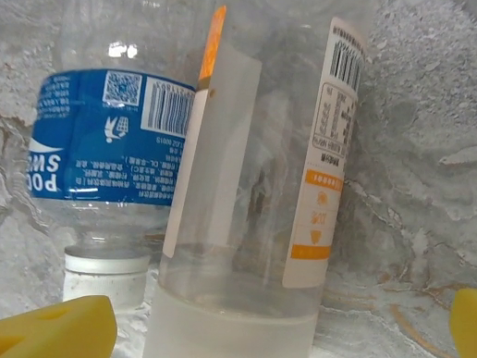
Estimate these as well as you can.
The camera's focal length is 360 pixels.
To line the hand up with the blue bottle at pixel (111, 136), how far left or right, and how far up or down (cm)?
Left: 5.7cm and up: 3.2cm
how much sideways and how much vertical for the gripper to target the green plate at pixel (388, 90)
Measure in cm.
Not in this picture
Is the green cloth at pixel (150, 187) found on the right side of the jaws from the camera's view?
Not in the image
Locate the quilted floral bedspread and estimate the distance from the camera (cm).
Not in view
